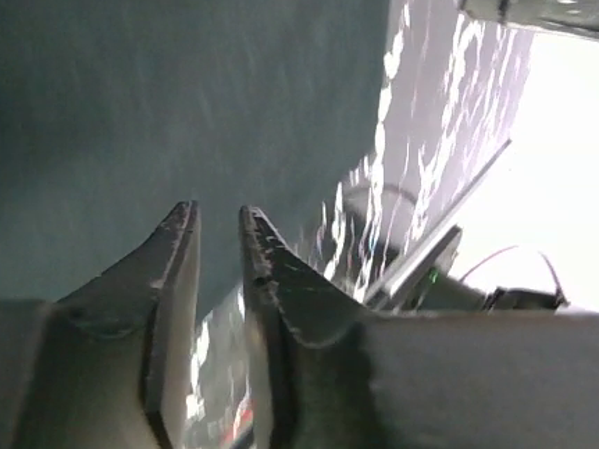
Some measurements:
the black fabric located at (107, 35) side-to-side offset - 3.7 cm to the left
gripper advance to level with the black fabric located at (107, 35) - 6.0 cm
